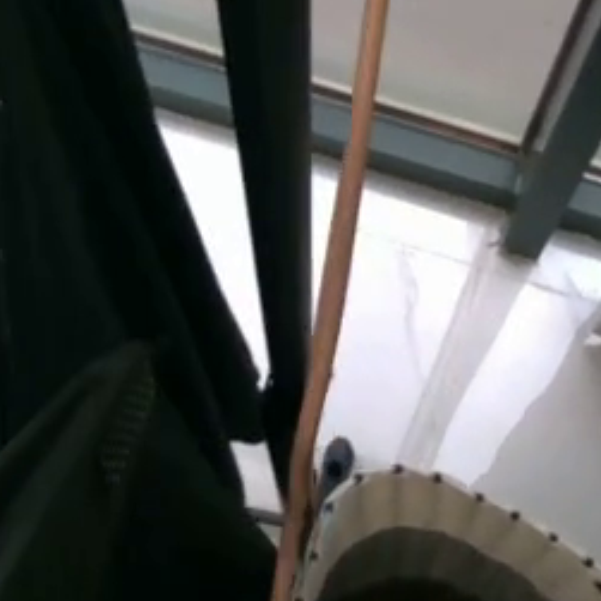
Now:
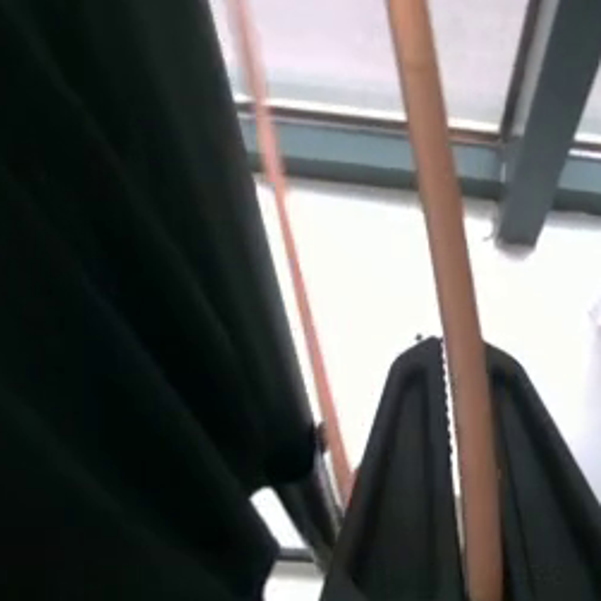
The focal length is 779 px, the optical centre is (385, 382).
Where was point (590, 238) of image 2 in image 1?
[589, 260]
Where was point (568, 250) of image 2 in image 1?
[567, 268]
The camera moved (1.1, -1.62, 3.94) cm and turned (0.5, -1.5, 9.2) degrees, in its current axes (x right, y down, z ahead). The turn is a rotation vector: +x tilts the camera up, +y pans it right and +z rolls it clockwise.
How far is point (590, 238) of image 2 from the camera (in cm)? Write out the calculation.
Match in image 1: (589, 260)
Lens distortion: small
Without the rotation = (589, 260) rotated by (-0.5, 1.5, -9.2) degrees = (589, 233)
Disparity in y = 233 − 238 = -5 px, too small to triangulate
Depth ≈ 144.1 cm
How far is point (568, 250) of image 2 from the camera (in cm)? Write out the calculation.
Match in image 1: (567, 268)
Lens distortion: small
Without the rotation = (567, 268) rotated by (-0.5, 1.5, -9.2) degrees = (568, 245)
Disparity in y = 245 − 250 = -5 px, too small to triangulate
Depth ≈ 143.0 cm
